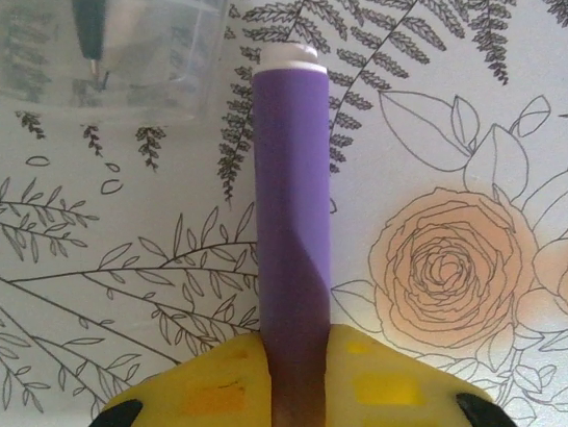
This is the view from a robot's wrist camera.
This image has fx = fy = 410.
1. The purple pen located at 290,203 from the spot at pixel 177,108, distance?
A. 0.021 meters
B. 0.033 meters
B
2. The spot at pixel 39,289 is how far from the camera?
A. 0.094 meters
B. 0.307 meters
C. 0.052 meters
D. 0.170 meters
A
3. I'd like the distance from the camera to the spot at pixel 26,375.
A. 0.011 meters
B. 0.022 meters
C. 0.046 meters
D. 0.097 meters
D
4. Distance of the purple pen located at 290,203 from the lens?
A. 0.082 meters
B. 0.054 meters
A
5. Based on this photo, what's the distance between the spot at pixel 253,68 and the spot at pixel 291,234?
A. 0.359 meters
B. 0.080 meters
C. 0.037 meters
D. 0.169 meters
C
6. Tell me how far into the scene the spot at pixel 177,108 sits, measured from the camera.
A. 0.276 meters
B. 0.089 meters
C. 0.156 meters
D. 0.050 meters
B
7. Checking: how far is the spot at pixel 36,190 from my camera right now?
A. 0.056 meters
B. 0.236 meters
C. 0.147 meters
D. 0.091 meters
D
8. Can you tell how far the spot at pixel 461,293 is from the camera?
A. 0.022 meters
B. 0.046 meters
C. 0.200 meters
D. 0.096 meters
D
